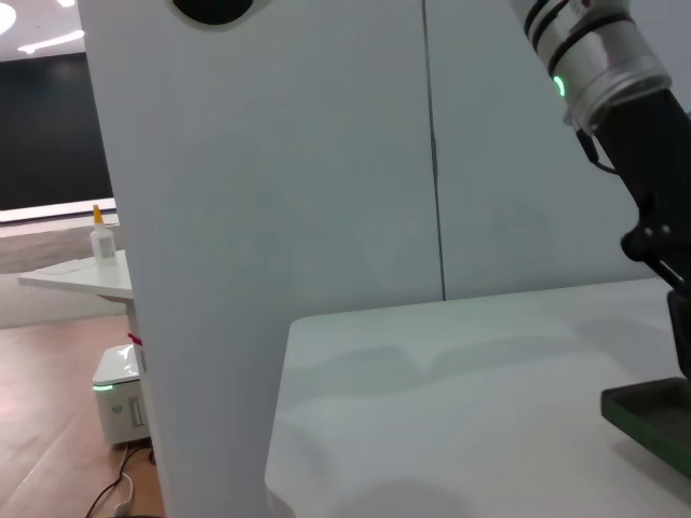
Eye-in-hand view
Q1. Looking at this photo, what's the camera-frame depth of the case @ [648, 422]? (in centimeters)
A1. 43.4 cm.

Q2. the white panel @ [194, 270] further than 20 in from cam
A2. Yes.

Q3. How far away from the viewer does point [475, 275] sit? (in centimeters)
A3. 86.1 cm.

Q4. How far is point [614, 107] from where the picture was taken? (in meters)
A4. 0.445 m.

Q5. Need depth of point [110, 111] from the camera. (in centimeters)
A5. 76.7 cm.

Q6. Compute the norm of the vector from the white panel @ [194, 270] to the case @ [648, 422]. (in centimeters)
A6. 56.0 cm.

